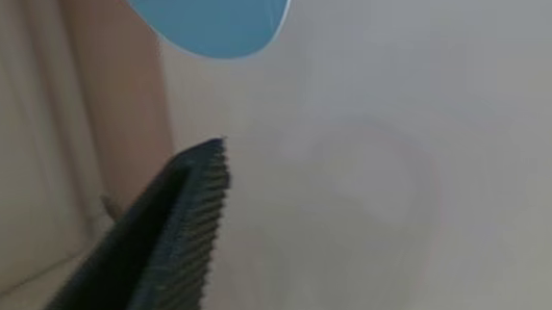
How far is the surface at (276, 260) from where the picture was taken in cm?
75.0 cm
Next: the surface at (211, 126) or the surface at (377, 27), which is closer to the camera?
the surface at (377, 27)
Determine the additional camera distance of the surface at (139, 35) over the surface at (374, 257). In cm, please.
20.2 cm
What's the range from the camera to the surface at (281, 96) in cm?
59.0 cm
